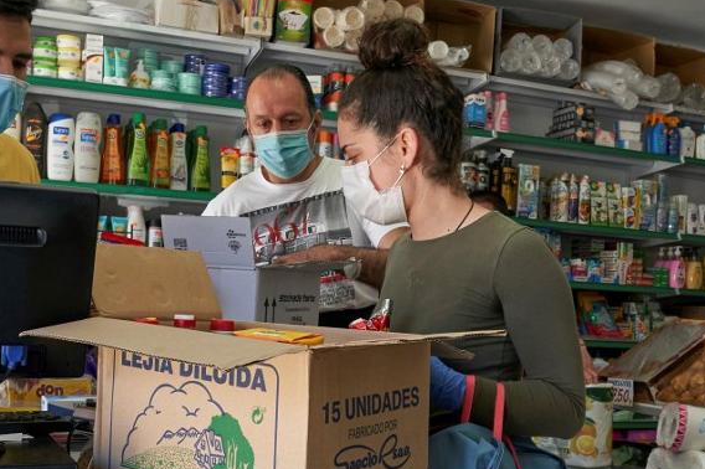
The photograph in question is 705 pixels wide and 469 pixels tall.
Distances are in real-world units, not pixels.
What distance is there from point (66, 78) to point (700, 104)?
4097mm

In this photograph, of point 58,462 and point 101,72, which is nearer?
point 58,462

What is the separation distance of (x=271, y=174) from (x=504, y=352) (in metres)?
1.65

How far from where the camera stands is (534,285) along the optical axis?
1636 millimetres

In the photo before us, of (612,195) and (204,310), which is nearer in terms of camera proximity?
(204,310)

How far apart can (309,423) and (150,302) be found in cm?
63

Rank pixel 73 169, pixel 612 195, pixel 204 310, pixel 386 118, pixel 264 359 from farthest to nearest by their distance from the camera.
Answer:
pixel 612 195 → pixel 73 169 → pixel 386 118 → pixel 204 310 → pixel 264 359

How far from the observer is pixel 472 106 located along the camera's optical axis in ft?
16.2

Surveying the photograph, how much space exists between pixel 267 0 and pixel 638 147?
2642 mm

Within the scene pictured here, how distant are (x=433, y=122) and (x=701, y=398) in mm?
1795

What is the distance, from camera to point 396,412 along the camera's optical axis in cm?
109

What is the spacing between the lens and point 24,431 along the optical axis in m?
1.14

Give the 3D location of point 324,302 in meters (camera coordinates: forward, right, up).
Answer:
(2.61, -0.09, -0.21)

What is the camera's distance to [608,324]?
554cm

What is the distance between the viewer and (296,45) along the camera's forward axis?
173 inches

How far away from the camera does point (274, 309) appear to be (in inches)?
87.4

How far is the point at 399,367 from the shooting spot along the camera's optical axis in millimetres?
1093

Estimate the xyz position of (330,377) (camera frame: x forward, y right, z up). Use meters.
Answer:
(0.95, -0.03, -0.16)

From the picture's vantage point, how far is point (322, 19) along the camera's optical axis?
447 cm

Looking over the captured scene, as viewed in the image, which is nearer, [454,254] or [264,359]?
[264,359]

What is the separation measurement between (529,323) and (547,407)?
0.54 feet

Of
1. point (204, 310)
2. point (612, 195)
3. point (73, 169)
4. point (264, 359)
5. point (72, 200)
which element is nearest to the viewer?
point (264, 359)

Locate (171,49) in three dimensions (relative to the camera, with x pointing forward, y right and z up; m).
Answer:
(4.34, -0.94, 0.95)
